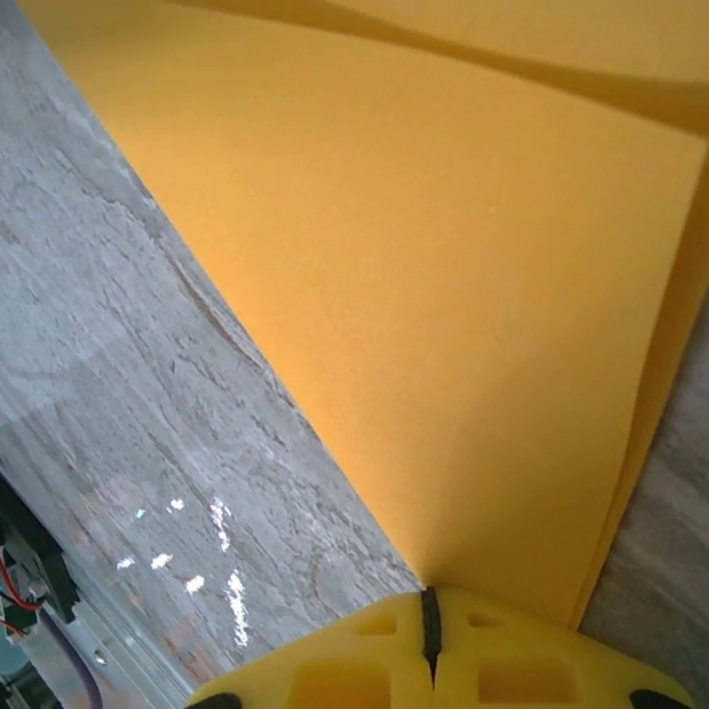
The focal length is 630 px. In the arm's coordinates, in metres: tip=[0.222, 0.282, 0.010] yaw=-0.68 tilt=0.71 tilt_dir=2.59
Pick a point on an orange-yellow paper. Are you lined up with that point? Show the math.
Orange-yellow paper: at (456, 207)
Going straight down, the gripper lands at: (442, 616)
Error right in the picture ≈ 0.004 m
Error up in the picture ≈ 0.062 m
Picture right, in the arm's axes = (cos(yaw), sin(yaw)) = (cos(-0.68), sin(-0.68)) = (0.778, -0.629)
Picture up, in the arm's axes = (-sin(yaw), cos(yaw)) = (0.629, 0.778)
Move = error right · picture right + error up · picture up = 0.004 · (0.778, -0.629) + 0.062 · (0.629, 0.778) = (0.042, 0.046) m
Target = tip + move = (0.222, 0.282) + (0.042, 0.046) = (0.264, 0.328) m
Distance to move = √(0.042² + 0.046²) = 0.062 m
Lined up (within 0.02 m)? 0.062 ≥ 0.02, so no
